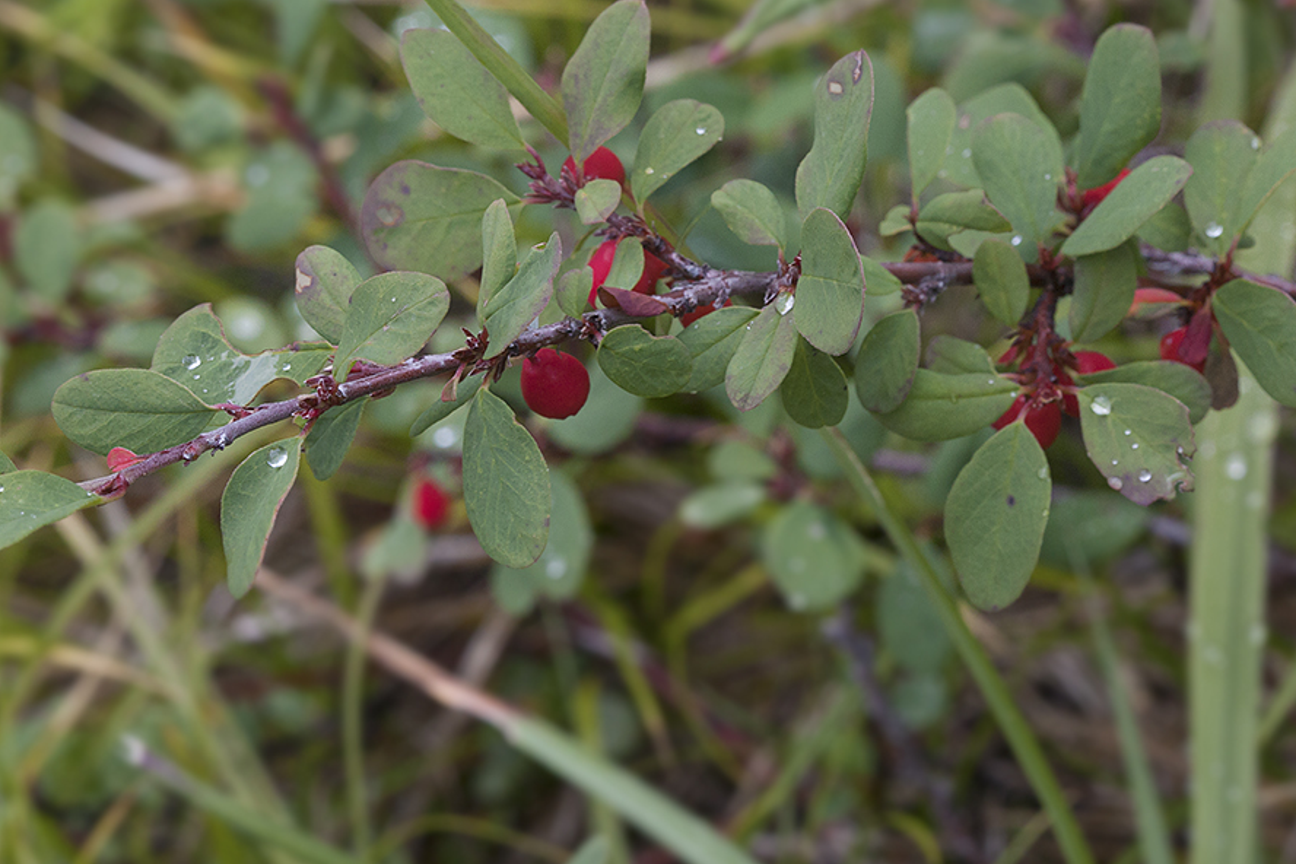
From the lens, the cluster of red berries at pixel [1053, 399] is about 18 cm away.
